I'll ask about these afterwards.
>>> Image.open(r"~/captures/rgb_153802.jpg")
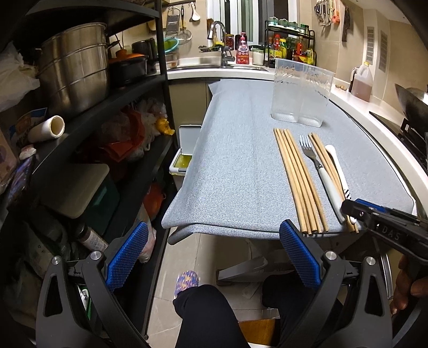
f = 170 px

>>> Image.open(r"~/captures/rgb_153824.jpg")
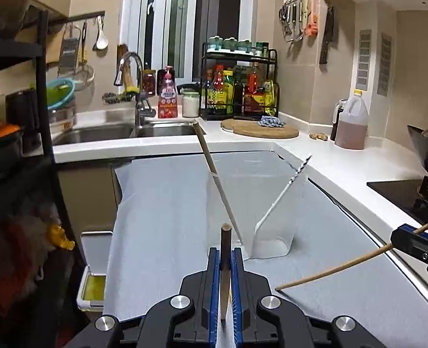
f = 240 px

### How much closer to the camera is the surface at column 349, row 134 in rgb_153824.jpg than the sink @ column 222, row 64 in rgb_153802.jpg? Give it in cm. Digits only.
19.1

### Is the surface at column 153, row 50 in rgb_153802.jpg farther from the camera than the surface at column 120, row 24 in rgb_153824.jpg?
No.

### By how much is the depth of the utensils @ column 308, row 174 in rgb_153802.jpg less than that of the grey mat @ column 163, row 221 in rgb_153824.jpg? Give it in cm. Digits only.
24.8

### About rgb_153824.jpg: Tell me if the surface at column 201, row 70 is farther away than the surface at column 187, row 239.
Yes.

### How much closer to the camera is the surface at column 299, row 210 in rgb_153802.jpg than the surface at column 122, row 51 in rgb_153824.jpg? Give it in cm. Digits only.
100.4

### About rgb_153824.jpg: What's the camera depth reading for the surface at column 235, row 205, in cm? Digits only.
34.0

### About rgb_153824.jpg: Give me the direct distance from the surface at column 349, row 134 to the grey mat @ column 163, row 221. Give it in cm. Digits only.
80.9

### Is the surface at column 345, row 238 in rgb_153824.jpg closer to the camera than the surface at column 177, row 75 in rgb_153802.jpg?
Yes.

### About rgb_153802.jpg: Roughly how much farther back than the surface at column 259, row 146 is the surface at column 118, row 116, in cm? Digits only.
30.6

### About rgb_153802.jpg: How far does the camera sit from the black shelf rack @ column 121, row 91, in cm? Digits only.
50.6

